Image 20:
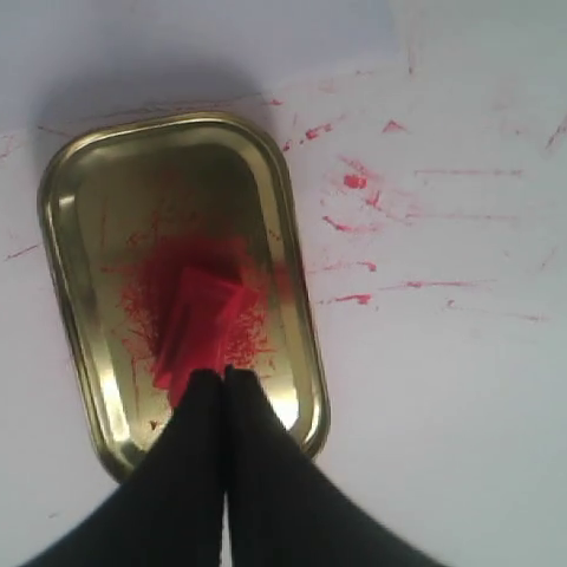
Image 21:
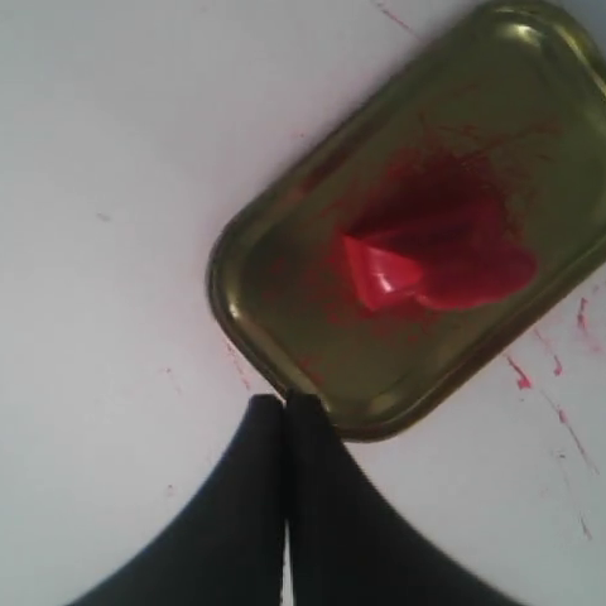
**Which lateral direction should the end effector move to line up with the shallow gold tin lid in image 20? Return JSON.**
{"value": "left"}

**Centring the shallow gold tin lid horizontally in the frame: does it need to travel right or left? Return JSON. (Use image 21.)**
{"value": "left"}

